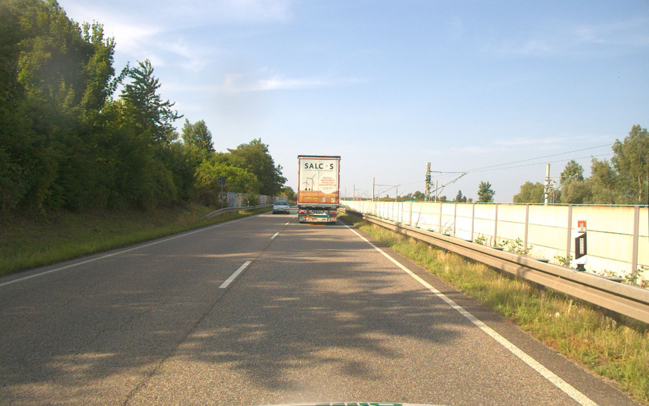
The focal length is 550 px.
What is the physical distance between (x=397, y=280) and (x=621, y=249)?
14.6 m

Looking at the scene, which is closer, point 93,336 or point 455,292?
point 93,336

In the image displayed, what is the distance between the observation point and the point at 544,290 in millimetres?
8297

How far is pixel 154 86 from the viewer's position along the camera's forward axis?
38.7 metres

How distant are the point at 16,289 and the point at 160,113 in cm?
3166

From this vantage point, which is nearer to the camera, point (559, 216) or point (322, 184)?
point (559, 216)

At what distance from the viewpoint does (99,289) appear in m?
9.17

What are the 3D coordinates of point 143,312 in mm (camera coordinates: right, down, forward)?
(-2488, 1434, 7279)

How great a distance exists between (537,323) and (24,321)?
623cm

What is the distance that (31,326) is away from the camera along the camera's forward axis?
6.48 m

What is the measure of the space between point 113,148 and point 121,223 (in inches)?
145

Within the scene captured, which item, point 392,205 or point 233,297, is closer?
point 233,297

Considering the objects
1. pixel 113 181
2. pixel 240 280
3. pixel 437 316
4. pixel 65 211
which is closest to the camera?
pixel 437 316

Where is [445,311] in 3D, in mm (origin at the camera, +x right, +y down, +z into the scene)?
(1647, 1515, 7762)

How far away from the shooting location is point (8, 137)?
19.1 meters

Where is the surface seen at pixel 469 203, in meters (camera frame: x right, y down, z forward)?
(10.59, 0.25, 41.40)

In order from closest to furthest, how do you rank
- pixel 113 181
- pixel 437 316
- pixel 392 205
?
pixel 437 316 → pixel 113 181 → pixel 392 205

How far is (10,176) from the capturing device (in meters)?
18.4

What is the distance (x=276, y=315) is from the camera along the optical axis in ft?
24.2

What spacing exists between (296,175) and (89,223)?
41.1ft

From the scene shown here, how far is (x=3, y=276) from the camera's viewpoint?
10094mm

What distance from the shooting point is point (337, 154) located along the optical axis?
32.5 meters

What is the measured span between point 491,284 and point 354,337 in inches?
167
